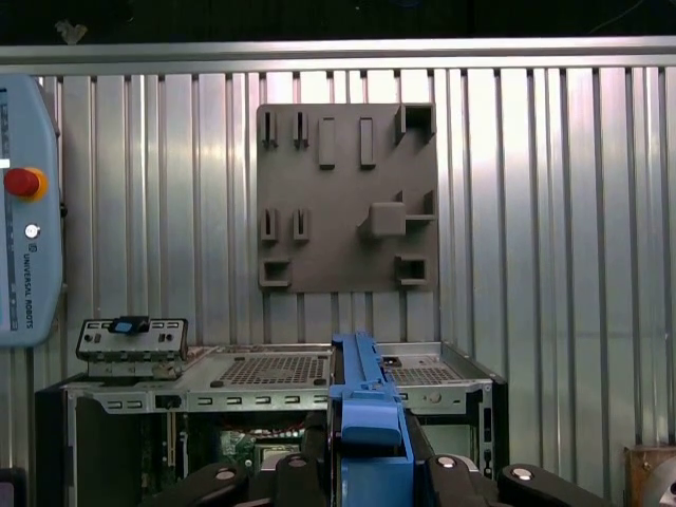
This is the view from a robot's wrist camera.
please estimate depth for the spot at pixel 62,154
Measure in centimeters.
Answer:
approx. 48.5 cm
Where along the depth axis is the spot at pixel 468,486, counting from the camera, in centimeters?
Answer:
approx. 9.8 cm
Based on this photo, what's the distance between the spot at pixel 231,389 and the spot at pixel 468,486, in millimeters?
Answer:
approx. 250 mm
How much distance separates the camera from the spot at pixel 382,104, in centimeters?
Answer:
approx. 48.0 cm
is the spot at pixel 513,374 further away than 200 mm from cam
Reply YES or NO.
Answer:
YES
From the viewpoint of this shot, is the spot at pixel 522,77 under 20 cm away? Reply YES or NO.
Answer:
NO
